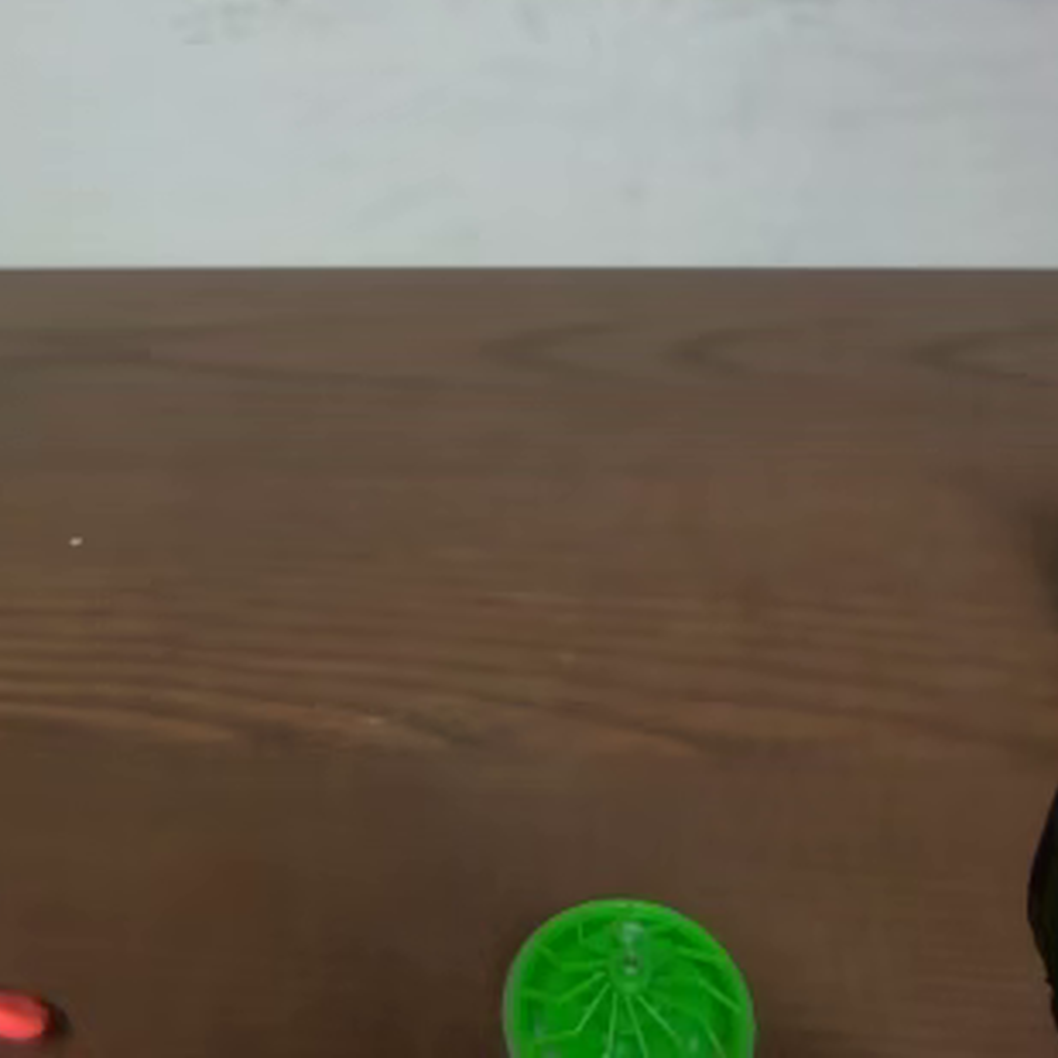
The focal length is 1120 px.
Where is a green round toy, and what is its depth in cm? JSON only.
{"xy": [628, 987], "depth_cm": 22.8}
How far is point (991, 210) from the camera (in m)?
0.577
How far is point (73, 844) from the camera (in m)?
0.295
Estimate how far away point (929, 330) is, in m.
0.537
